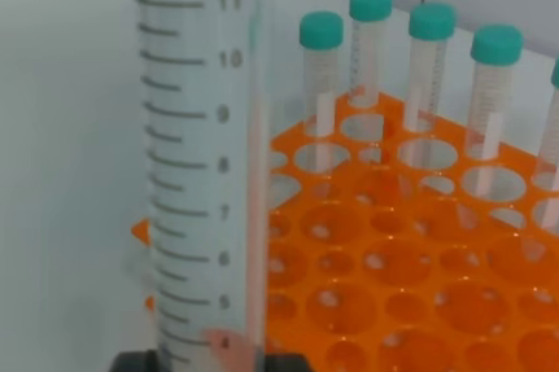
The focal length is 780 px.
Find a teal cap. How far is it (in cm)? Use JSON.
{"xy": [433, 18], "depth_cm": 36.2}
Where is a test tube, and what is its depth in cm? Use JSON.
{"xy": [370, 3], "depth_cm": 38.4}
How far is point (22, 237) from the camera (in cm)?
45.1
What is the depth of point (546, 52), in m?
0.547
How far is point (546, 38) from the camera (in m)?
0.541
